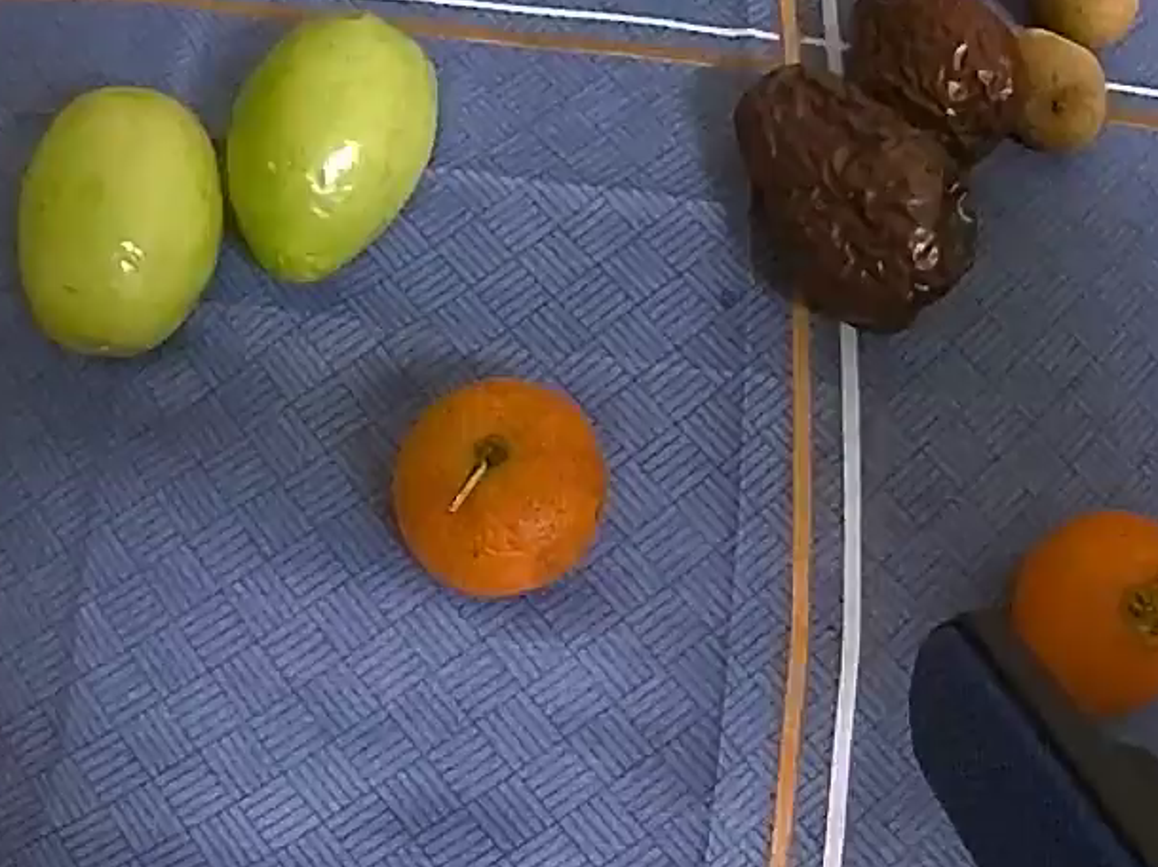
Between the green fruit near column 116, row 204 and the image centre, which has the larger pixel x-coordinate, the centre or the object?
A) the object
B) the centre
B) the centre
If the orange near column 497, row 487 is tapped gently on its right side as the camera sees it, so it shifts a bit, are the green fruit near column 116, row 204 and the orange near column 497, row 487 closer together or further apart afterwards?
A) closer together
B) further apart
A) closer together
